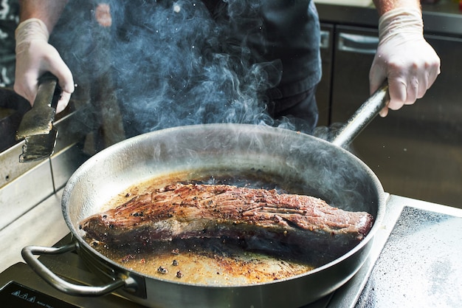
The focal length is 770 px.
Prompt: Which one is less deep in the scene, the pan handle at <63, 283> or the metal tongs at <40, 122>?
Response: The pan handle

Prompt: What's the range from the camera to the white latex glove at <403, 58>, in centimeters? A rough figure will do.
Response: About 109 cm

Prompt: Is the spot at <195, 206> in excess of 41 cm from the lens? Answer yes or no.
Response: Yes

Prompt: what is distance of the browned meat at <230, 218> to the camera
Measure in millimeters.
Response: About 904 mm

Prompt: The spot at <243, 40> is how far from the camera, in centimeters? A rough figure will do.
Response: About 127 cm

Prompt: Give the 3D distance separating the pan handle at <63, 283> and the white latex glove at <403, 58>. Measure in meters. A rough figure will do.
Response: About 0.59 m

